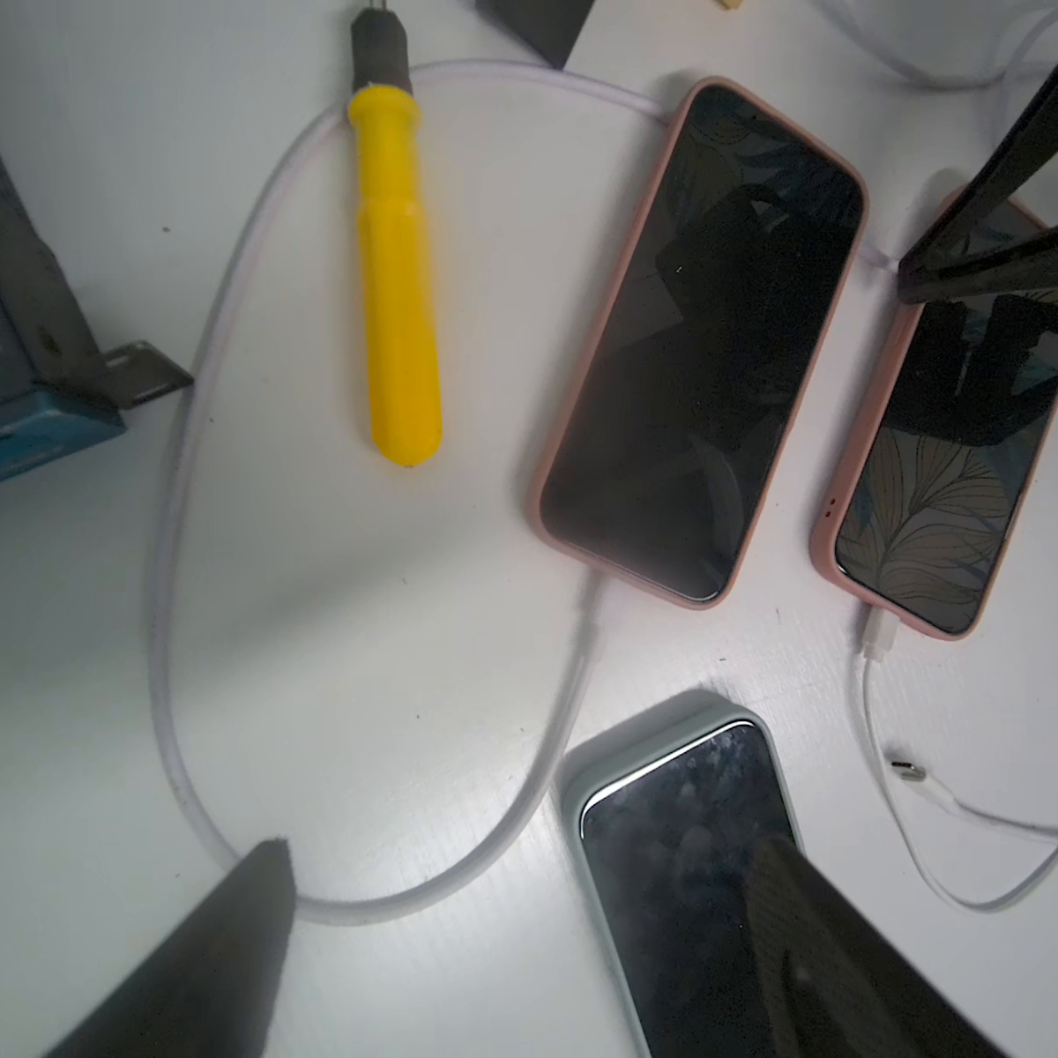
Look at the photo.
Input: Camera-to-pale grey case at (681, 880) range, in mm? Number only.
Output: 189
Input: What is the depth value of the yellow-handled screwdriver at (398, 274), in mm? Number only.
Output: 159
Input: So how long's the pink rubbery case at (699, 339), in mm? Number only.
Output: 148
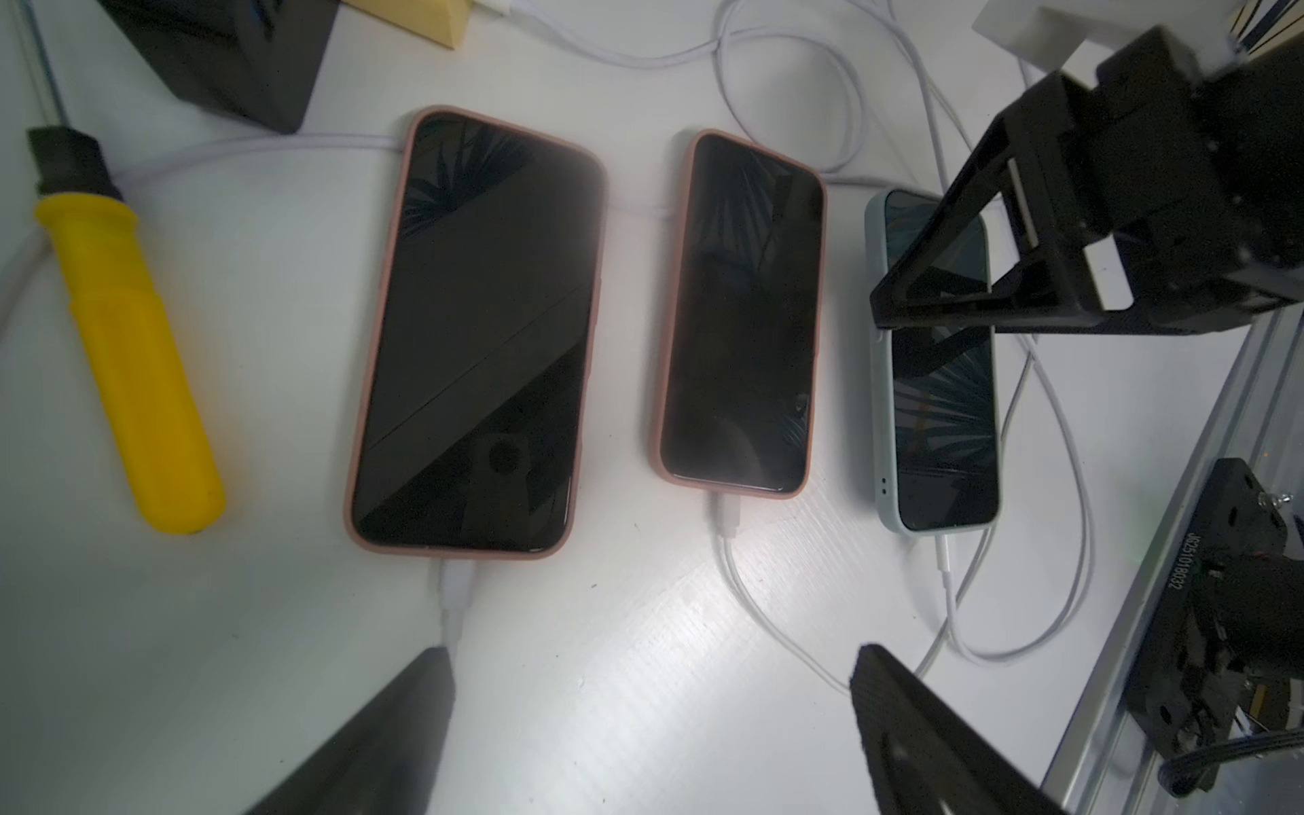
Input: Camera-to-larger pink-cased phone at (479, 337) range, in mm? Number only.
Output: 161
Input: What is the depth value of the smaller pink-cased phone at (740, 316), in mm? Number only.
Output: 199
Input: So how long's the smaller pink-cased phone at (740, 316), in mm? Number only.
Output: 150
